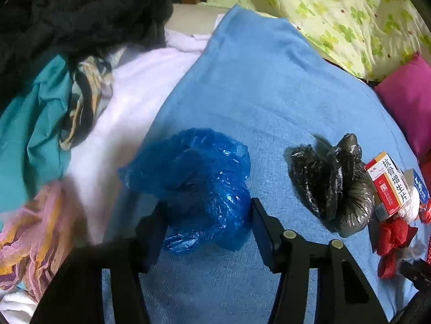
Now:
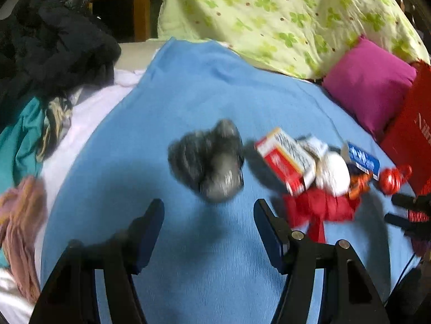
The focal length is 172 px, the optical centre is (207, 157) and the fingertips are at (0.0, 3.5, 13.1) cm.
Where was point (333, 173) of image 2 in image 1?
[412, 205]
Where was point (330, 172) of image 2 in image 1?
[411, 204]
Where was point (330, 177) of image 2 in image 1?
[410, 209]
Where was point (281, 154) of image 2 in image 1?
[387, 182]
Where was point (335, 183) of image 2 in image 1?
[411, 215]
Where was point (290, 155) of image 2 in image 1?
[394, 184]
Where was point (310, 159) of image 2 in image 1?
[406, 192]
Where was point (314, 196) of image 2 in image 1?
[400, 226]
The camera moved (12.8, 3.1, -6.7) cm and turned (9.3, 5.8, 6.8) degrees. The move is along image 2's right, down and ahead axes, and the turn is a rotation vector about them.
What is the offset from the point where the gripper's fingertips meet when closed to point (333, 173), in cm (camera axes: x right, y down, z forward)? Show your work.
Match in image 1: (412, 205)
Lens distortion: too large to triangulate
Depth by eye: about 17.9 cm
Right of the camera: about 16.4 cm
Down from the camera: about 2.1 cm
Offset = (right, down, depth) - fingertips = (16.4, 2.1, 17.9) - (0.0, 3.5, 13.1) = (16.4, -1.4, 4.8) cm
Between the fingers? no
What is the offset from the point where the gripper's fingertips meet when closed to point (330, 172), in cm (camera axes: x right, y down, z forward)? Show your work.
Match in image 1: (411, 204)
Lens distortion: too large to triangulate
Depth by eye: about 18.1 cm
Right of the camera: about 15.9 cm
Down from the camera: about 1.9 cm
Offset = (right, down, depth) - fingertips = (15.9, 1.9, 18.1) - (0.0, 3.5, 13.1) = (15.9, -1.6, 5.0) cm
Between the fingers? no
